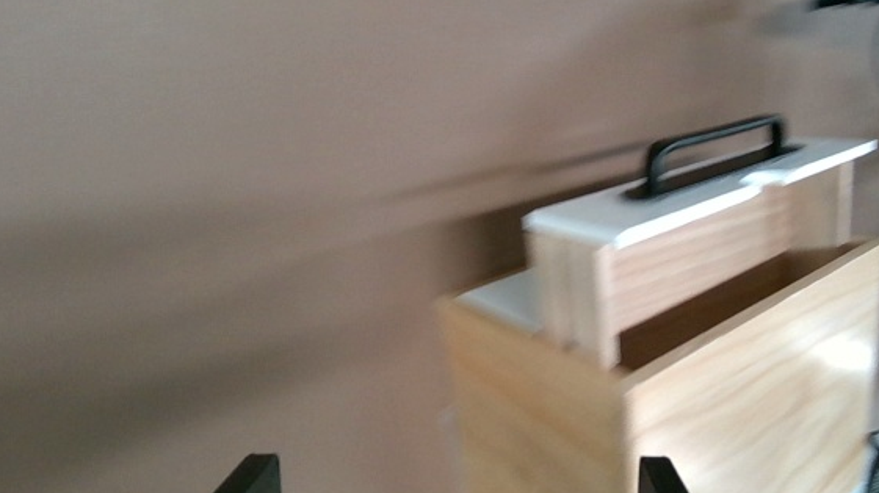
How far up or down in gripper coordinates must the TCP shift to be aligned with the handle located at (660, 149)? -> 100 millimetres up.
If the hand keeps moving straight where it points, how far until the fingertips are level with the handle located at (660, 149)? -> 249 millimetres.
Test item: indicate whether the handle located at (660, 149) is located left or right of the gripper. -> Right.
